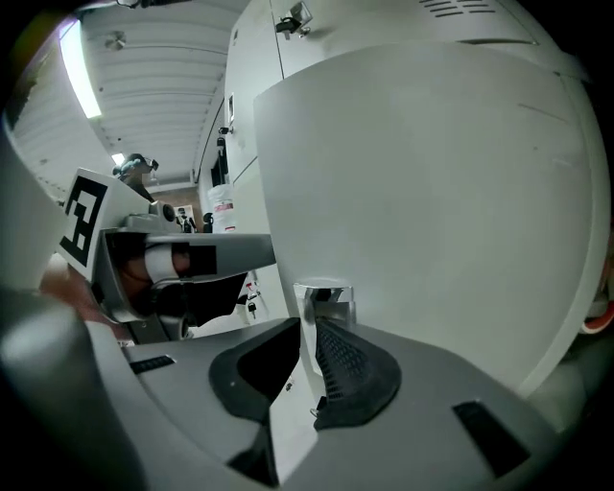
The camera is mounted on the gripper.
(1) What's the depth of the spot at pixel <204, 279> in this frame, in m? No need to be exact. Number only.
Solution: 0.08
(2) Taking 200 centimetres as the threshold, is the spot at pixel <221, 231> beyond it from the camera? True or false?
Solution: False
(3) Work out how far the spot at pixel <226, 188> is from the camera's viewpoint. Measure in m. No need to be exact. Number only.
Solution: 1.37
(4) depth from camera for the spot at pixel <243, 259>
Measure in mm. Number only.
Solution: 97
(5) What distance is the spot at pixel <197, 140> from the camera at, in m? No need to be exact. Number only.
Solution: 2.10
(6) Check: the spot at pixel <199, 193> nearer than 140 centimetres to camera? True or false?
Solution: False
